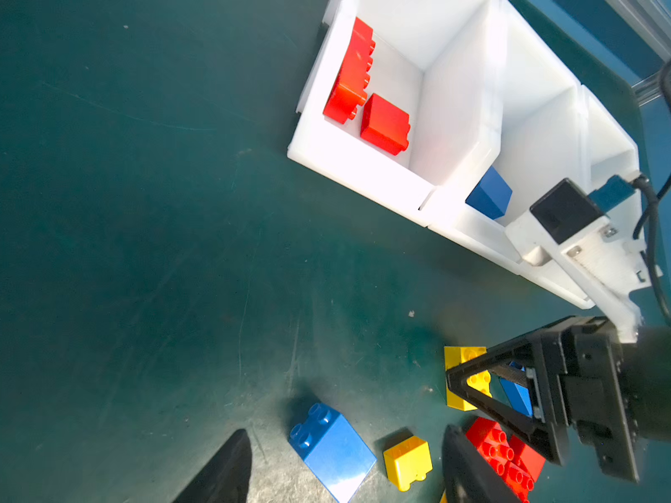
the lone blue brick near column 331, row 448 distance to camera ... 15.8 cm.
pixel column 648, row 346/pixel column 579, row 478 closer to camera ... Pixel column 648, row 346.
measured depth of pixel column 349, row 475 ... 15.9 cm.
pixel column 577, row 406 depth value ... 13.9 cm.
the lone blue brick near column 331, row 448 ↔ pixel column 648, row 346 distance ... 17.4 cm.
